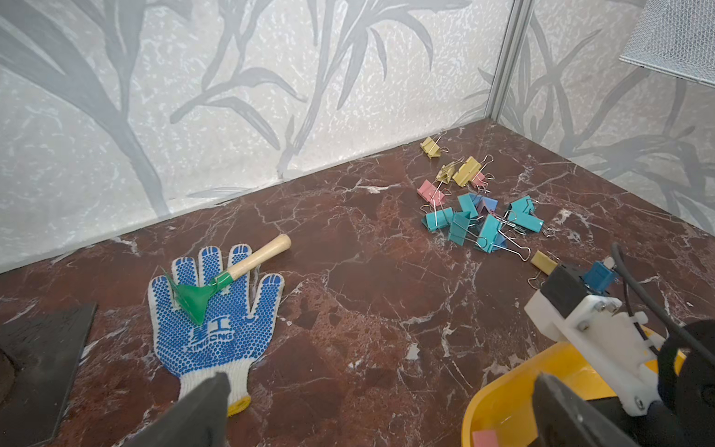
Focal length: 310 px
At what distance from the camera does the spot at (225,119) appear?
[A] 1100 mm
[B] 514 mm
[B]
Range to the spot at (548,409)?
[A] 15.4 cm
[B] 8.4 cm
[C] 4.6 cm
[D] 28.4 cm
[B]
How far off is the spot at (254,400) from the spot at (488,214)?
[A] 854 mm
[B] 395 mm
[B]
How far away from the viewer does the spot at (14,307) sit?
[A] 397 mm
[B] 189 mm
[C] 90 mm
[A]
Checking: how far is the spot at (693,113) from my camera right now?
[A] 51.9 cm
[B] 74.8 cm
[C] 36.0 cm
[A]
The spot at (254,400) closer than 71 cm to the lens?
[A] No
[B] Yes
[B]
